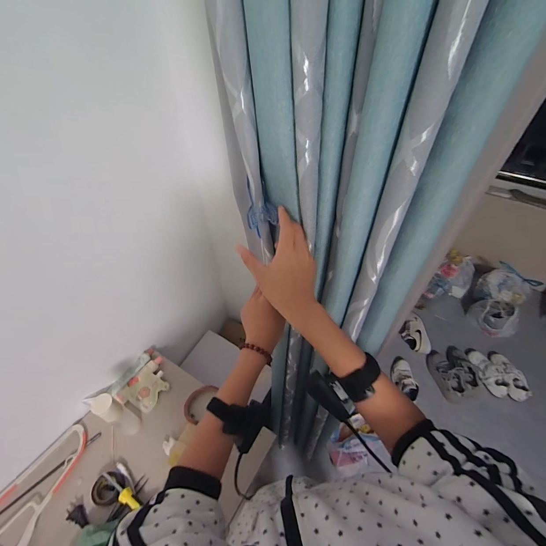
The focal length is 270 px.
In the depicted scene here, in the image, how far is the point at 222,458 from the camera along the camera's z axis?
14.62 inches

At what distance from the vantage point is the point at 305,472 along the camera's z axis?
1256 millimetres

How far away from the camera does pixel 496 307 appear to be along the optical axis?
60.54 inches

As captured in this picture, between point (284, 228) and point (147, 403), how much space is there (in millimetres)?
605

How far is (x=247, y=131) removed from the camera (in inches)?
13.03

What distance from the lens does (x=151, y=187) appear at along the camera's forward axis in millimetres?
649

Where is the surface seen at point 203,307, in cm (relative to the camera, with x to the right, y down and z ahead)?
(-25.3, 12.5, 98.5)

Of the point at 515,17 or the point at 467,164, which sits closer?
the point at 515,17

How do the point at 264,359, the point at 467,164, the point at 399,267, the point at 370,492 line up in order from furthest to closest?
the point at 264,359
the point at 399,267
the point at 370,492
the point at 467,164

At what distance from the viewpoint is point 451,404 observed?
1.336 meters

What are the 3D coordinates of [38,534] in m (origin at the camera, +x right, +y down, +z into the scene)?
(-0.444, 0.497, 0.516)

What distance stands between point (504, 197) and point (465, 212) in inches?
72.60

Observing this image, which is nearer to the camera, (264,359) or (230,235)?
(264,359)

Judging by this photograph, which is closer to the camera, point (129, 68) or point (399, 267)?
point (399, 267)

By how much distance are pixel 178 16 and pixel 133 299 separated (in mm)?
697

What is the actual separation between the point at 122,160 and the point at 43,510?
2.380 feet

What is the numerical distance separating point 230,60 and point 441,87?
0.207 m

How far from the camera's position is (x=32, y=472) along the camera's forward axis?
1.918ft

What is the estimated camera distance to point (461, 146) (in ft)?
0.777

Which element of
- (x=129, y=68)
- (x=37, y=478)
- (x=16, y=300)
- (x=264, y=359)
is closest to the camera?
(x=264, y=359)

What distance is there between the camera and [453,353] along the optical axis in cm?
148.9

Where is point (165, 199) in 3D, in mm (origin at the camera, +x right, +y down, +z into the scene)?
(-270, -186, 686)

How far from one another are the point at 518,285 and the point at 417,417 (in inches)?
68.62
